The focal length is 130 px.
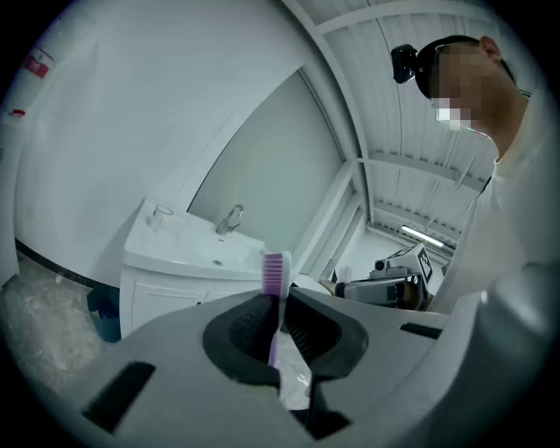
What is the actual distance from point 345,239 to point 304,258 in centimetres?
185.8

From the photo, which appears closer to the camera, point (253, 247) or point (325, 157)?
point (253, 247)

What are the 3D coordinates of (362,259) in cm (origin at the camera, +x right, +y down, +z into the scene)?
(279.9, 122.8, 398.1)

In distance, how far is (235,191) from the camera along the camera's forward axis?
3.487 ft

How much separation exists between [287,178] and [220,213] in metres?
0.785

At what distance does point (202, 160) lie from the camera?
69.1 cm

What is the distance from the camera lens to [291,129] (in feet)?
3.903

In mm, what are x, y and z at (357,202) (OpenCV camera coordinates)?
(1722, -464, 2684)

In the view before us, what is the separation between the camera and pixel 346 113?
1380 millimetres

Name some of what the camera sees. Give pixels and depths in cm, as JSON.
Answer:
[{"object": "purple toothbrush", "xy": [277, 274], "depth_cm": 8.9}]

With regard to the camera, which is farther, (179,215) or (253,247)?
(253,247)

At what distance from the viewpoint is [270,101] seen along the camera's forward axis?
0.943m

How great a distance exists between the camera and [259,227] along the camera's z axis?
1366mm

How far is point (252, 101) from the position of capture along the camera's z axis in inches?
28.09

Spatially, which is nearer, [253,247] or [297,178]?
[253,247]

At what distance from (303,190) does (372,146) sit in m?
1.507

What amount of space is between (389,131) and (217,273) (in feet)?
7.997

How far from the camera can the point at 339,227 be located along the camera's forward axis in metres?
2.696
